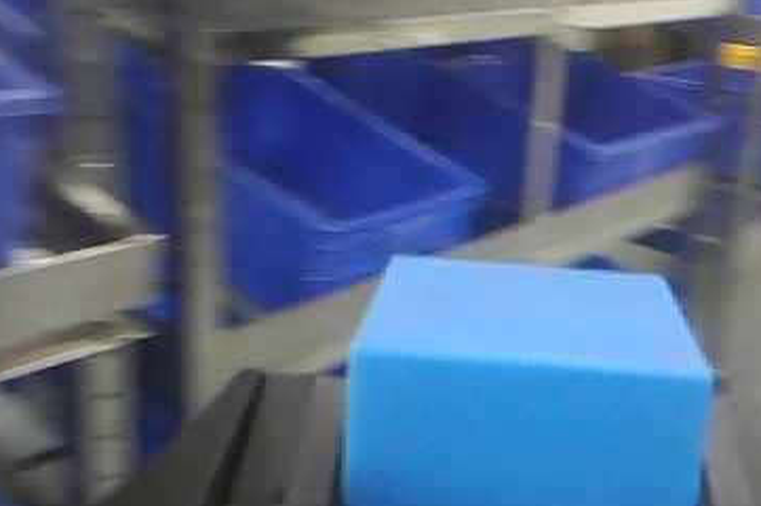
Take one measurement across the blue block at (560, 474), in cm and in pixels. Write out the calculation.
True size: about 3.2 cm
Edge pixels: (347, 459), (698, 484)
Apparent size = sqrt((698 - 347)^2 + (484 - 459)^2) = 352 px
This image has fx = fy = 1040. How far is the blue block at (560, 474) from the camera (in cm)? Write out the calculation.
Depth = focal length * true size / apparent size = 1040 * 3.2 / 352 = 9.5 cm
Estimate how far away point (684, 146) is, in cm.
204.6
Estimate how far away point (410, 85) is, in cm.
178.2
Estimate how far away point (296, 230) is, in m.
1.197
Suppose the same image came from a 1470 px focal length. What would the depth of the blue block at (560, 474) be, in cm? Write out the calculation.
Depth = focal length * true size / apparent size = 1470 * 3.2 / 352 = 13.4 cm
